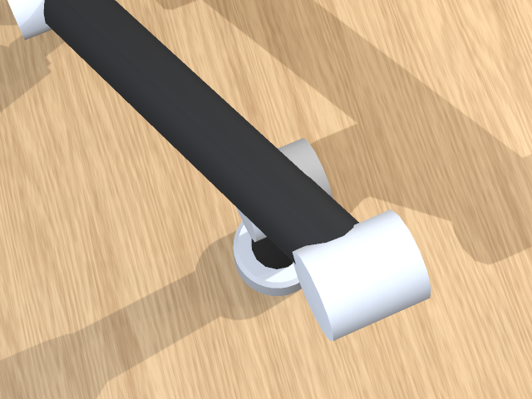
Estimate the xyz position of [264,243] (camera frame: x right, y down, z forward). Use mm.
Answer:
(-1, 34, 838)

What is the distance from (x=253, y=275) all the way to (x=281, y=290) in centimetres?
2.8

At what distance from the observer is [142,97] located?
66.7cm

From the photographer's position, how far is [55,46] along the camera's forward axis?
3.308 feet

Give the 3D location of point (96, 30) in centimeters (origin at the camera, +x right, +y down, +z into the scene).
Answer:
(-10.9, -10.9, 68.4)

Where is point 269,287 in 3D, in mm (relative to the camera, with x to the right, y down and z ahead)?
(3, 74, 898)

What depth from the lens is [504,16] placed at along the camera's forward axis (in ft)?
3.344

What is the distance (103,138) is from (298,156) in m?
0.280

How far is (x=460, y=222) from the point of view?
950 mm

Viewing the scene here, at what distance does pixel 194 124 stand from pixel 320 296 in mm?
138

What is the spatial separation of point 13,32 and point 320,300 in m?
0.545

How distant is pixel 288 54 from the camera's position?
100.6 centimetres

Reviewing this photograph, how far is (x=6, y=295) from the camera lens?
0.928 m

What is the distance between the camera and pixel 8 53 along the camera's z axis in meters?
1.006

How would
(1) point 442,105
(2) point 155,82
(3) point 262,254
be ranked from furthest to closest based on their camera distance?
(1) point 442,105 > (3) point 262,254 > (2) point 155,82

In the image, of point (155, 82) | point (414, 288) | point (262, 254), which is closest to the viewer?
point (414, 288)

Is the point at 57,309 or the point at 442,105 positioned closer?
the point at 57,309

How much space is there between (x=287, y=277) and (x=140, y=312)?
13.4 cm

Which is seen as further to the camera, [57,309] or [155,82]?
[57,309]

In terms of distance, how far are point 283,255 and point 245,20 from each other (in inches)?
10.54

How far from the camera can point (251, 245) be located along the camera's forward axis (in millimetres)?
906

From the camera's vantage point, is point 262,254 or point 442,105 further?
point 442,105

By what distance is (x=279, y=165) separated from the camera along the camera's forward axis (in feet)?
2.074
